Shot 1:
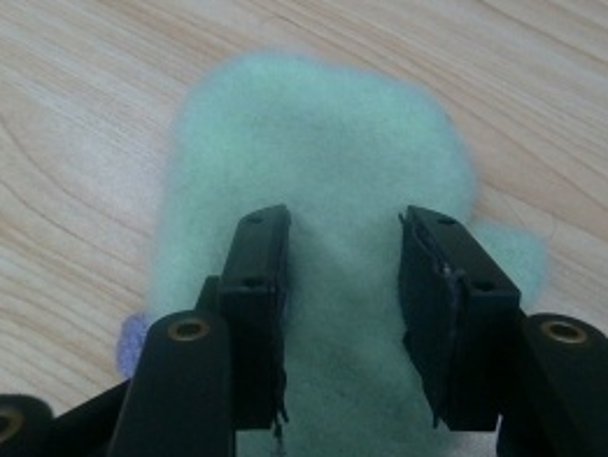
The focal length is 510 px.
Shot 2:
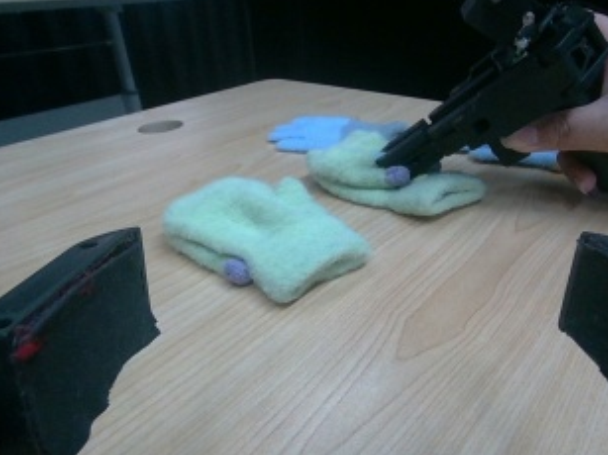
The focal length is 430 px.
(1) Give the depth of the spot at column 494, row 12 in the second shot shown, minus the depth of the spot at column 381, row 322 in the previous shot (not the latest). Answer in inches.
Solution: 5.1 inches
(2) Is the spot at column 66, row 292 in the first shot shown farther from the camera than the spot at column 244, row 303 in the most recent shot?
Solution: Nope
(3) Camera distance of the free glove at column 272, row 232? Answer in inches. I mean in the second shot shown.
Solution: 9.2 inches
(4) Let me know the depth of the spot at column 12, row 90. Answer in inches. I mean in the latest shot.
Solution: 60.1 inches
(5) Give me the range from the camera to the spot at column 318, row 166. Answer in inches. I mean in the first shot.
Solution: 4.0 inches
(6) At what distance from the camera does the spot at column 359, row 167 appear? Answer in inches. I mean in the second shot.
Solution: 11.5 inches
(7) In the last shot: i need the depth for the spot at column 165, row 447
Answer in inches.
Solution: 5.7 inches
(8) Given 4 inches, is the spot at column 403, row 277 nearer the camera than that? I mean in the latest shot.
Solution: Nope
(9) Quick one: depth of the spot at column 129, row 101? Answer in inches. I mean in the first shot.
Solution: 5.4 inches
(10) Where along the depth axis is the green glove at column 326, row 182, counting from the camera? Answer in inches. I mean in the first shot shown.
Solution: 3.9 inches
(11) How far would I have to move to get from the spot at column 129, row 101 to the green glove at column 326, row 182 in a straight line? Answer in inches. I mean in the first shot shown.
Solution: 2.7 inches
